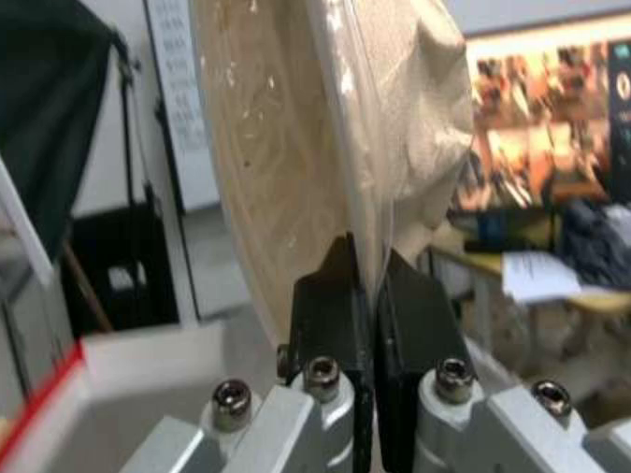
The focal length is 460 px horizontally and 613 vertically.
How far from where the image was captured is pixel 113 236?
2392mm

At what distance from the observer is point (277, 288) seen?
0.561 feet

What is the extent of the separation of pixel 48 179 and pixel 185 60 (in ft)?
4.22

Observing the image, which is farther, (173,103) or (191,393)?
(173,103)

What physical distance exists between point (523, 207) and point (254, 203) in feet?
4.14

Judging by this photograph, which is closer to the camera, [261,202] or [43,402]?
[261,202]

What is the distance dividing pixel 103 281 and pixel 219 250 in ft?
2.03

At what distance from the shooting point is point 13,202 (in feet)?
3.15

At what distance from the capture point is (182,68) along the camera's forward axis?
7.172 ft

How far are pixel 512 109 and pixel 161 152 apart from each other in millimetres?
1770

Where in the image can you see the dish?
(311,87)

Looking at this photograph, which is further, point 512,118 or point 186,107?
point 186,107

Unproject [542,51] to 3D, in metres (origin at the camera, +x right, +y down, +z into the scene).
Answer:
(0.607, -0.369, 1.199)

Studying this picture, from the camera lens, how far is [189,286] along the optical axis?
8.354 feet

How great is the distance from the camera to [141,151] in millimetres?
2342

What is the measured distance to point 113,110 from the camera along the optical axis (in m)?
2.29

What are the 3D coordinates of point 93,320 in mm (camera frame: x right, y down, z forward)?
(-1208, 343, 2468)

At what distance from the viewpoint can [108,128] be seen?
228.9 cm
